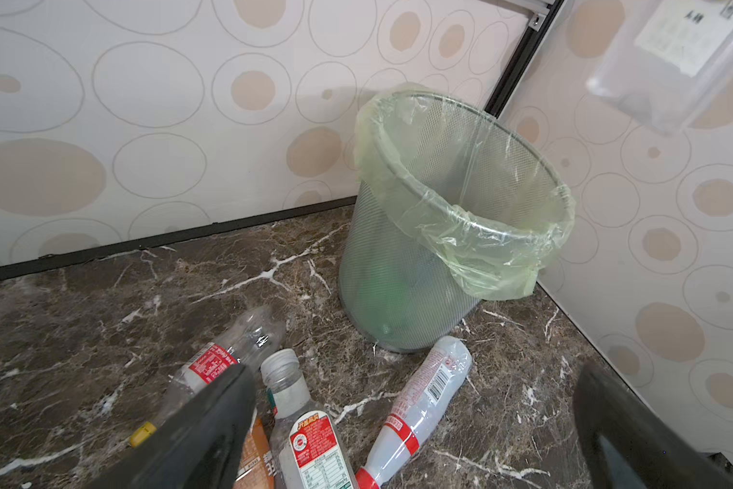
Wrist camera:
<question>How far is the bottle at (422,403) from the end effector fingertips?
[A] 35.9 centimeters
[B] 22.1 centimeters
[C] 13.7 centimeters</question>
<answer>[A]</answer>
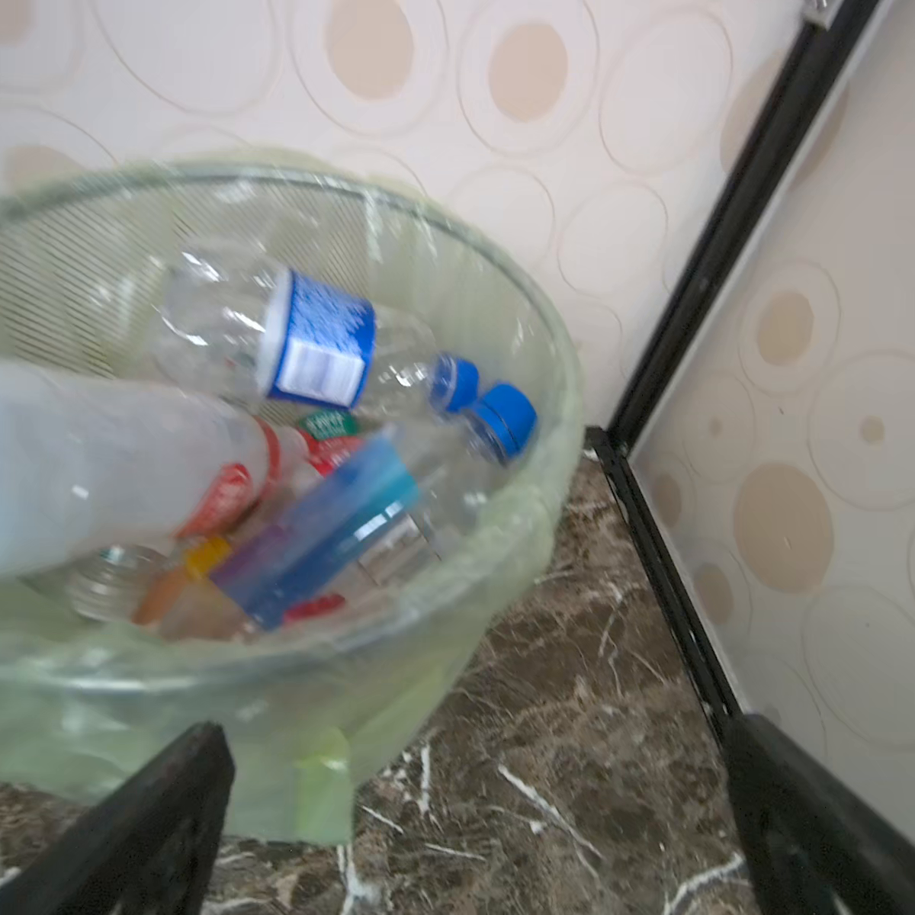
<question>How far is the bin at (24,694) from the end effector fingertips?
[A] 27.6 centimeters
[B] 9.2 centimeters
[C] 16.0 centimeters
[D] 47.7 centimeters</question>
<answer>[B]</answer>
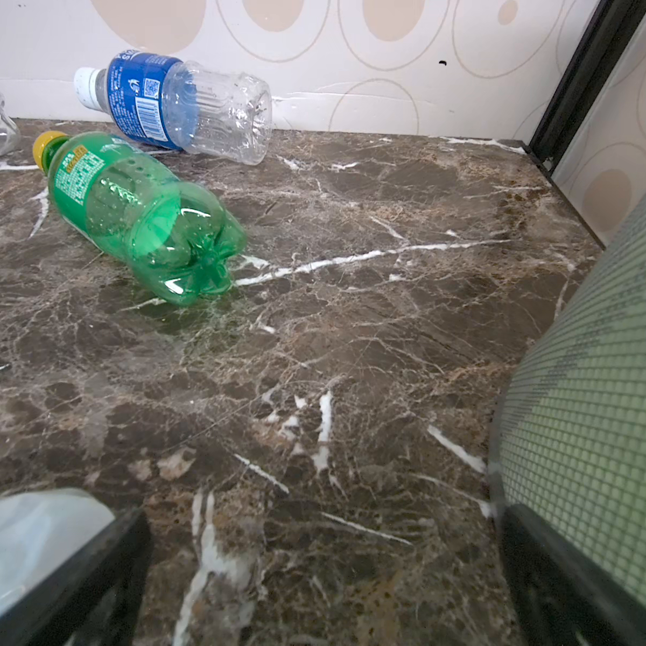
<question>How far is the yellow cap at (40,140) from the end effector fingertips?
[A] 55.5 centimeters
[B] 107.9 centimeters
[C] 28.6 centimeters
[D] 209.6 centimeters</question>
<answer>[C]</answer>
